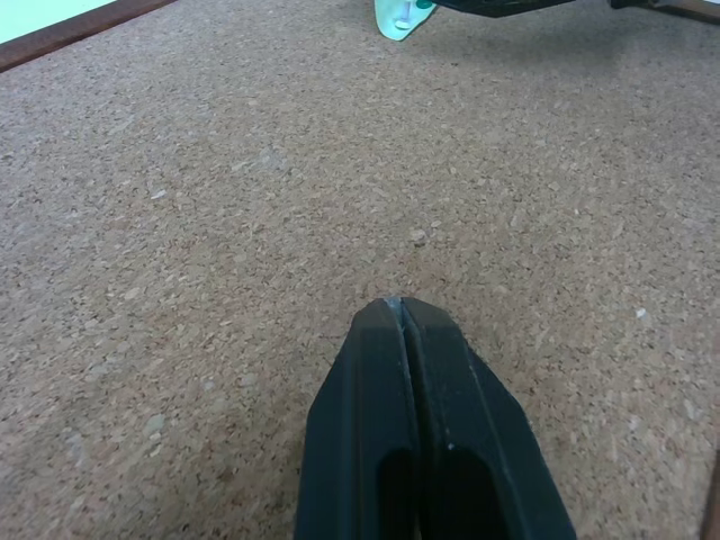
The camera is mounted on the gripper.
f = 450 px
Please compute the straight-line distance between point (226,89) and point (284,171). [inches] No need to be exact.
2 in
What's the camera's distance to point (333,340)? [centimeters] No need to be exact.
10 cm
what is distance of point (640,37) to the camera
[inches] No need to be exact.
8 in
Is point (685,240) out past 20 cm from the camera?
Nope
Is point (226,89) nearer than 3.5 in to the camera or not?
Nope
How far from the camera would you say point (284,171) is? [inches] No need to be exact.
5 in
